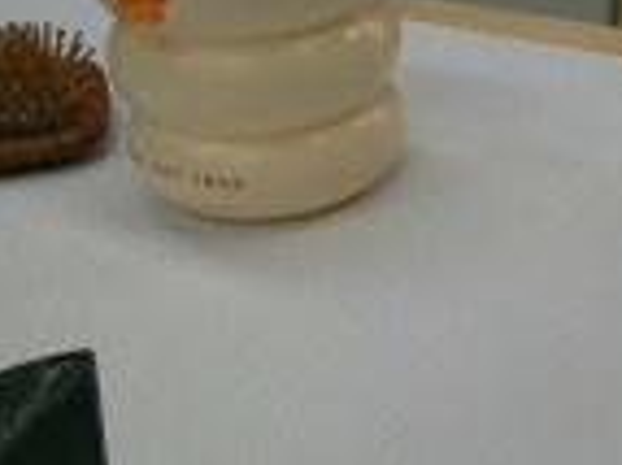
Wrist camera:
Taking pixel x=393, y=449 as the reference, how far behind it is pixel x=585, y=136 in depth?
Answer:
The gap is 146 mm.
How far is pixel x=484, y=154 from where the picture was taken?
Answer:
Pixel x=484, y=154 sits about 372 mm away.
Where along the depth axis is pixel x=598, y=110, counting from the camera?
Answer:
Pixel x=598, y=110 sits about 397 mm away.
How far does pixel x=393, y=449 sit from pixel x=484, y=154?
Answer:
roughly 170 mm
